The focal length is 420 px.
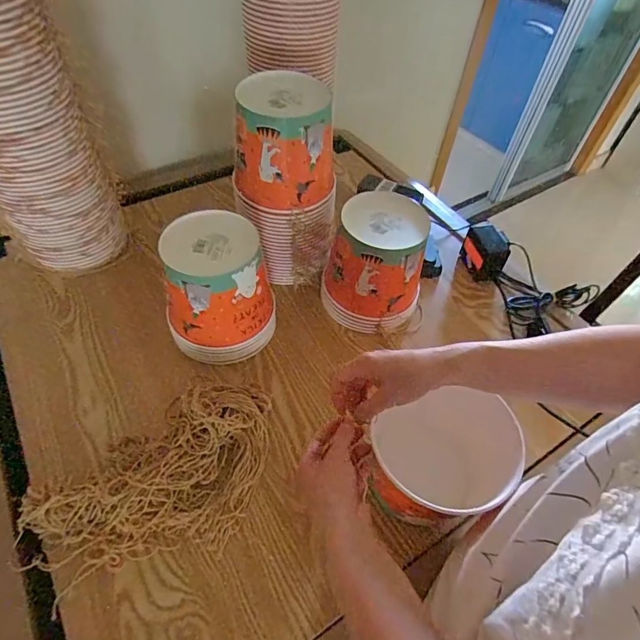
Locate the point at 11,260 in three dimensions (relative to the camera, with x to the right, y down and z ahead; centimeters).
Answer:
(-54.6, -10.6, 74.9)

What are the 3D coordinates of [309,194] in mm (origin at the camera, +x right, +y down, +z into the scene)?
(-16, -184, 617)

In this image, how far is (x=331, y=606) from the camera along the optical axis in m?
0.462

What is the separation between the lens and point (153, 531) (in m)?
0.488

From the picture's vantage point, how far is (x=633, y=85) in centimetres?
219.1

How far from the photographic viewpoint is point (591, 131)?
2.213 meters

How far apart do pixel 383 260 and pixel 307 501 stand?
330 mm

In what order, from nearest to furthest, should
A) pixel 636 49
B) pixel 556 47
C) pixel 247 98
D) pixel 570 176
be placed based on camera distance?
pixel 247 98, pixel 556 47, pixel 636 49, pixel 570 176

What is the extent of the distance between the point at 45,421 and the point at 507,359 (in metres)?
0.582

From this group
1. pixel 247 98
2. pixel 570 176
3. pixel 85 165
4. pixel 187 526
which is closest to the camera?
pixel 187 526

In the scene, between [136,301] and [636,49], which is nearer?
[136,301]

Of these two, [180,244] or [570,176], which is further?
[570,176]

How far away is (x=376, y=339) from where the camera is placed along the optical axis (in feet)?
2.221

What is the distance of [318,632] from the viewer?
1.476 feet

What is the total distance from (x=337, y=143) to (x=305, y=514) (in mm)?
814

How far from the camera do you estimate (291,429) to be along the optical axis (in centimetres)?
58.4

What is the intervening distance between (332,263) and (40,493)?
473 millimetres

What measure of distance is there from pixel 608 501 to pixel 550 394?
0.158 meters

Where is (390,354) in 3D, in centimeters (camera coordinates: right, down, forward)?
(7.3, 3.6, 43.8)

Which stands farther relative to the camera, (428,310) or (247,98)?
(428,310)

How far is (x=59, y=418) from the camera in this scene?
57.2 centimetres

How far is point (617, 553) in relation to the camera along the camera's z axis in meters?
0.225

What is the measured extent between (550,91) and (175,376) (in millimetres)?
2111
